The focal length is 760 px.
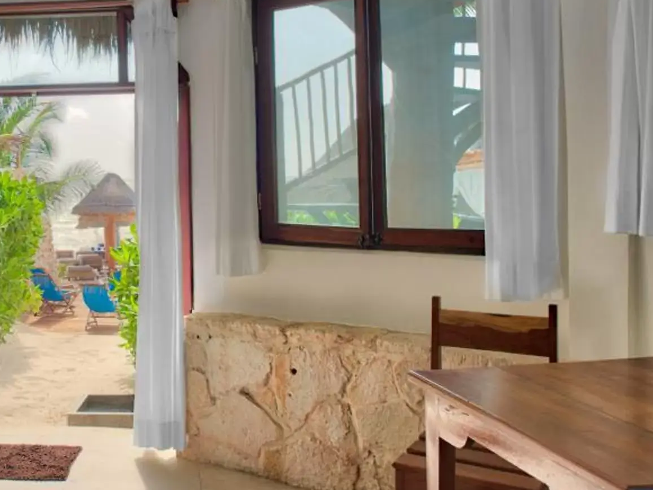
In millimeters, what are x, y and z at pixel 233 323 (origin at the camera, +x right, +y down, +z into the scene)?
(-474, 381, 3762)

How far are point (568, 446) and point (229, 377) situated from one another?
7.68ft

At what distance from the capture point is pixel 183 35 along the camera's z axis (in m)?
3.90

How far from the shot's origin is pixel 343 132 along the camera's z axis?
3.71 metres

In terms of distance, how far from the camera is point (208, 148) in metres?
3.87

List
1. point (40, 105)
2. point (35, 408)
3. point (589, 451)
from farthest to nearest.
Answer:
1. point (40, 105)
2. point (35, 408)
3. point (589, 451)

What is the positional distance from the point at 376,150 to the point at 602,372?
159 centimetres

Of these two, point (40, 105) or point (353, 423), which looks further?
point (40, 105)

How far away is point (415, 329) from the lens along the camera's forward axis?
356 centimetres

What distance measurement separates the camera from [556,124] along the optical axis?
301 cm

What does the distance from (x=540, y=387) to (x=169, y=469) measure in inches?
88.3

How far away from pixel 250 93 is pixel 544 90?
4.58 ft

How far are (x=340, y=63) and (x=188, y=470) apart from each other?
2.13 meters

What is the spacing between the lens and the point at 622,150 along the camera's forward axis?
268 cm

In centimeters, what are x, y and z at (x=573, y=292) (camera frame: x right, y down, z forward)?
(83, 15, 299)

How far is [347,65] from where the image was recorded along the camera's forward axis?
3.68m

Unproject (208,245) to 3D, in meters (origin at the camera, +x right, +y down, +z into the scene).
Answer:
(-0.62, 0.00, 3.91)

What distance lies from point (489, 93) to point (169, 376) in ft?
6.64

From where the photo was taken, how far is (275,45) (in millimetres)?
3865

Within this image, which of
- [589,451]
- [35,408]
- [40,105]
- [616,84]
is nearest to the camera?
[589,451]

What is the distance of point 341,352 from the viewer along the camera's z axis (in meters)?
3.49

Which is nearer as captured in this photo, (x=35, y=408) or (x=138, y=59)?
(x=138, y=59)

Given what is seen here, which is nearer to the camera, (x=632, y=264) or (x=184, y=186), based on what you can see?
(x=632, y=264)
